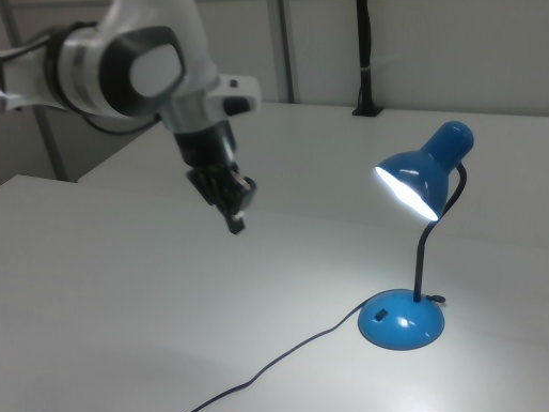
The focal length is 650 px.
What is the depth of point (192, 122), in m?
0.794
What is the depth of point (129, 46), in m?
0.680
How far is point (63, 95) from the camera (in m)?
0.734
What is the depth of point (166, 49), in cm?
70.6
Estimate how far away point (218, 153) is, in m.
0.830
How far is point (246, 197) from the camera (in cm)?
86.7
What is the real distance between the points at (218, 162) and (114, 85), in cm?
19.2
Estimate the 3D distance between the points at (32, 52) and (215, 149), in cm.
23.8
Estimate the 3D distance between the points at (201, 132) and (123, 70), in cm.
16.0
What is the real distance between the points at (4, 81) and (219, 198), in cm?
30.6
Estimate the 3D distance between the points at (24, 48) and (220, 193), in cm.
29.5
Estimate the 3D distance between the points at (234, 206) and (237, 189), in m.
0.037
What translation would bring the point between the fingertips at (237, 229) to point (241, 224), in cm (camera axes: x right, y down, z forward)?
0.7, -0.7, -1.4
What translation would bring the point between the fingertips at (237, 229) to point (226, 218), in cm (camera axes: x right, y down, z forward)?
-1.4, -1.5, -2.0
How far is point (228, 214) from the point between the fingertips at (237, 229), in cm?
3.7
